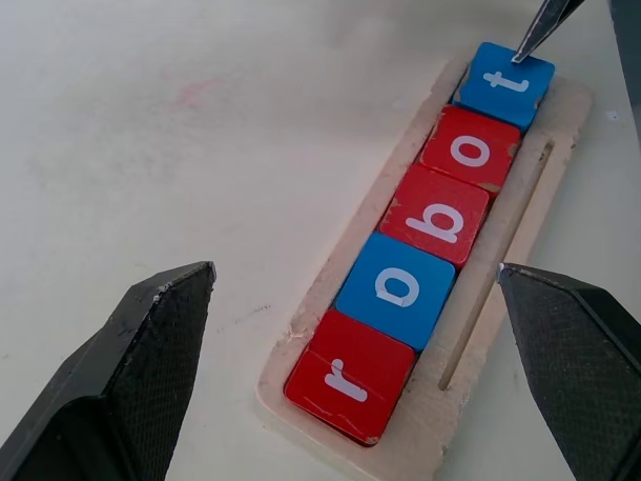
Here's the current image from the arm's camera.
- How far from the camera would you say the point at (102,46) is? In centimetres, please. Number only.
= 20.2
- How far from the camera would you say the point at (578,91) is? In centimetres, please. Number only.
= 17.6
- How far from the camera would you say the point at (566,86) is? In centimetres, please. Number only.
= 17.7
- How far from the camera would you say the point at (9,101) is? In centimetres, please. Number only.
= 19.0
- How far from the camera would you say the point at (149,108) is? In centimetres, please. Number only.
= 18.6
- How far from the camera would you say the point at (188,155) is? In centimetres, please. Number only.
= 17.6
